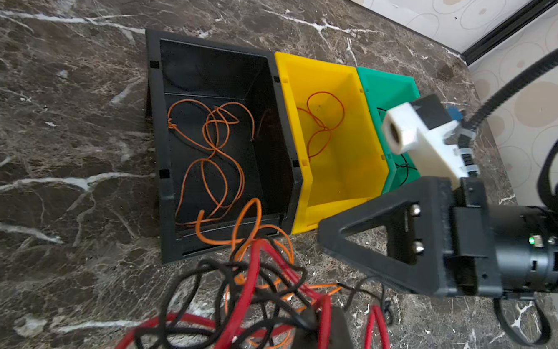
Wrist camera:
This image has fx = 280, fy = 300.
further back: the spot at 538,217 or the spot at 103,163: the spot at 103,163
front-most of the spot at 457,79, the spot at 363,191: the spot at 363,191
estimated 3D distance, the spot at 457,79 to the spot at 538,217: 23.9in
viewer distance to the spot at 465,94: 25.0in
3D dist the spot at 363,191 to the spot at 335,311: 10.9in
